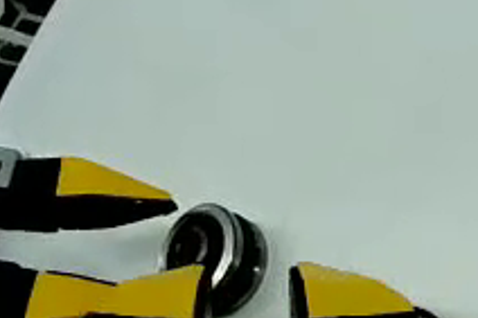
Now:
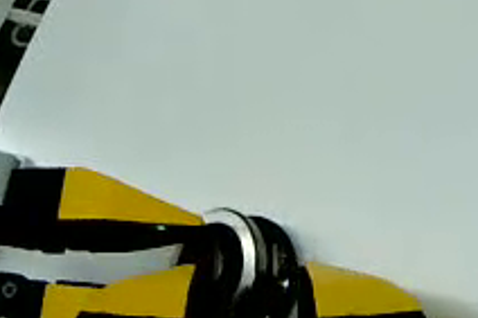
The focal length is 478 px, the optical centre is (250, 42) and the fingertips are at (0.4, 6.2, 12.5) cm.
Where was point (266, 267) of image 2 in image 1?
[243, 251]
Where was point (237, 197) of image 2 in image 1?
[224, 197]
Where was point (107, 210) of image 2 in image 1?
[97, 189]
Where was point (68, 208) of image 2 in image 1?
[64, 189]
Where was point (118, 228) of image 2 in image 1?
[106, 205]
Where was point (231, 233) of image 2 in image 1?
[214, 222]
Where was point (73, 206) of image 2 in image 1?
[68, 188]
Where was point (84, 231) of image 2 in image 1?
[77, 209]
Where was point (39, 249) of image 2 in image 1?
[35, 230]
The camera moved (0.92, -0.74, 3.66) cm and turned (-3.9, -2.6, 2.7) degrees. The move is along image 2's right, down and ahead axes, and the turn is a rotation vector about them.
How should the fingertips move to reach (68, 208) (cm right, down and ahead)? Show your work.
In image 1: (64, 189)
Lens distortion: too large to triangulate
Depth by eye ≈ 13.8 cm
Right of the camera ≈ -5.8 cm
Down from the camera ≈ 5.3 cm
Offset = (right, down, depth) - fingertips = (-5.8, 5.3, 13.8) - (0.4, 6.2, 12.5) = (-6.2, -0.9, 1.3) cm
Between the fingers? no
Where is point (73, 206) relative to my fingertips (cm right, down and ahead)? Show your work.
In image 1: (68, 188)
Lens distortion: too large to triangulate
Depth by eye ≈ 13.9 cm
Right of the camera ≈ -5.6 cm
Down from the camera ≈ 5.2 cm
Offset = (right, down, depth) - fingertips = (-5.6, 5.2, 13.9) - (0.4, 6.2, 12.5) = (-6.0, -1.0, 1.4) cm
Between the fingers? no
